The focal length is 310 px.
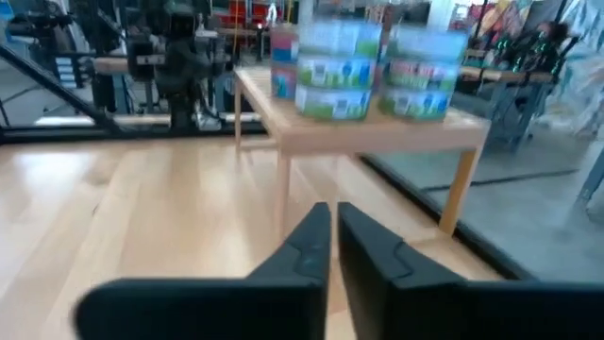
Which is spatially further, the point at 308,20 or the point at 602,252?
the point at 602,252

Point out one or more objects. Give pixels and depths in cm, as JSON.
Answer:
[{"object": "shelf", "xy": [377, 138], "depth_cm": 32.0}]

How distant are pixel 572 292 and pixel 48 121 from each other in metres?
0.930

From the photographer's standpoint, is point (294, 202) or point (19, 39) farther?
point (19, 39)

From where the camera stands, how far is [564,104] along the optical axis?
11.698 ft

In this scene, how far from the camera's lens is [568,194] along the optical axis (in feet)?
8.197

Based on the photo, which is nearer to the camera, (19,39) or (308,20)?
(308,20)

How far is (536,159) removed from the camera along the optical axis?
3111 mm

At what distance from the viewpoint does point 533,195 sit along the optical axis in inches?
95.95

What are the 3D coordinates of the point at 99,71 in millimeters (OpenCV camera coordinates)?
(-1278, -621, 1917)

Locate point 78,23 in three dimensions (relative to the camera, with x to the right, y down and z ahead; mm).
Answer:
(-1368, -899, 1859)

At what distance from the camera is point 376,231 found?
8.1 centimetres

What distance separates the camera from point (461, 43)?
31.9 centimetres

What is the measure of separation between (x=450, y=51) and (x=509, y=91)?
123.34 inches

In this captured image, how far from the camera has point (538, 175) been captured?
2.799 m

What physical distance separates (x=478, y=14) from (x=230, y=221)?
412.3 cm

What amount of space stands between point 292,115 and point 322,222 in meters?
0.257

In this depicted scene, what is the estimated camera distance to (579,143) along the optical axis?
3722mm
